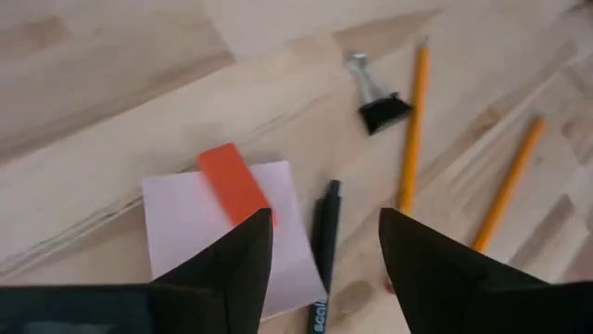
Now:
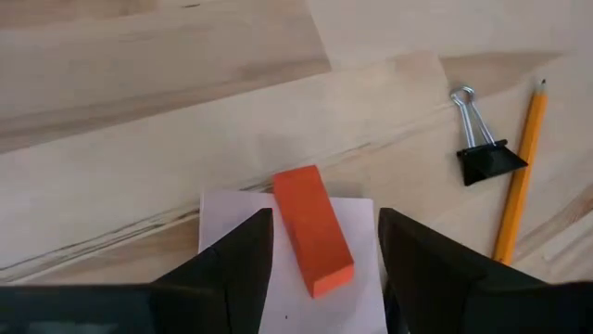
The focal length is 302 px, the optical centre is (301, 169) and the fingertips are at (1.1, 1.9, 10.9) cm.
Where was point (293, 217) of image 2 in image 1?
[220, 186]
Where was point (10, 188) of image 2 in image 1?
out of view
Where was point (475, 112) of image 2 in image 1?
[370, 73]
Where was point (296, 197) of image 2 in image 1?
[220, 169]
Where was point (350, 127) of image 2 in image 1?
[261, 106]
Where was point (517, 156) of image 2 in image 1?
[409, 103]
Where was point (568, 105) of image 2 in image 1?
[451, 53]
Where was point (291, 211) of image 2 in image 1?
[218, 182]
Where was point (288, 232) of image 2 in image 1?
[217, 198]
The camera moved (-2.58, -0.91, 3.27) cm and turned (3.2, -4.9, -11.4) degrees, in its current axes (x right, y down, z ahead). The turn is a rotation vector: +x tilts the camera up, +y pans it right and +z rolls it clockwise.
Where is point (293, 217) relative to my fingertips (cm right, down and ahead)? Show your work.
In image 1: (220, 186)
Lens distortion: small
Corrected for the turn = (220, 186) rotated by (-3.2, 4.9, 11.4) degrees = (243, 189)
Disparity in x = 243 - 293 = -50 px
Pixels from centre = 243 - 301 = -58 px
Depth = (focal length · move right - pixels from centre · move ahead) / disparity = (302 · (-2.58) - (-58) · 3.27) / (-50) = (-779.16 - (-189.66)) / (-50) = -589.5 / (-50) = 11.8 cm
Right of the camera = (x - centre x) · depth / focal length = (293 - 301) · 11.8 / 302 = -0.3 cm
Down from the camera = (y - centre y) · depth / focal length = (217 - 169) · 11.8 / 302 = 1.9 cm
From the fingertips = (right, down, depth) - fingertips = (-0.3, 1.9, 11.8) - (1.1, 1.9, 10.9) = (-1.4, 0.0, 0.9) cm
Between the fingers? maybe
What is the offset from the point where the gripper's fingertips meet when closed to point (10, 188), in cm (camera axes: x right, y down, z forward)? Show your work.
In image 1: out of view, so can't triangulate
Depth by eye ≈ 10.1 cm
Right of the camera ≈ -9.9 cm
Down from the camera ≈ 0.7 cm
From the fingertips = (right, down, depth) - fingertips = (-9.9, 0.7, 10.1) - (1.1, 1.9, 10.9) = (-11.0, -1.2, -0.8) cm
Between the fingers? no
